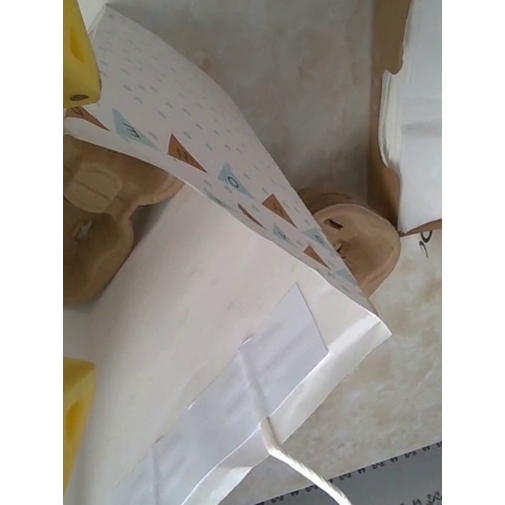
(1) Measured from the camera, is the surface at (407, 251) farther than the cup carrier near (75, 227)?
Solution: yes
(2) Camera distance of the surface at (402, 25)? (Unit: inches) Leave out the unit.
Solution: 12.4
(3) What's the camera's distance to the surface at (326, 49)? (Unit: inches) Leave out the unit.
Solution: 14.3
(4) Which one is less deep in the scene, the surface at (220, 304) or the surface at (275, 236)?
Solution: surface at (275, 236)
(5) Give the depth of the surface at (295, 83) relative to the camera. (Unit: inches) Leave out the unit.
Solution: 14.6
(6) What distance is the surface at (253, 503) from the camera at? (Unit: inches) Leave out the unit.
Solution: 28.3
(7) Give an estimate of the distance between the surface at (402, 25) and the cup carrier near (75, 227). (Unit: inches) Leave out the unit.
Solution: 11.5
